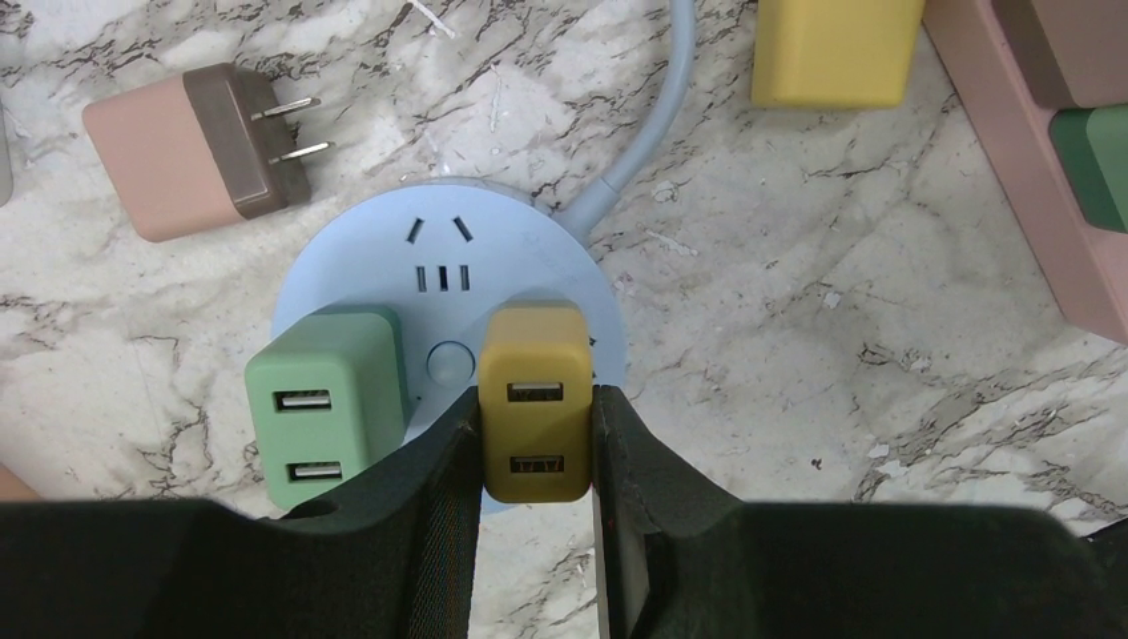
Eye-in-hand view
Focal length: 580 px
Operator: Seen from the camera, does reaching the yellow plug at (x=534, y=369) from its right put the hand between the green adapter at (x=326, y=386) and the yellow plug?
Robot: no
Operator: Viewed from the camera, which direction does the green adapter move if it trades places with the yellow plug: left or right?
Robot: right
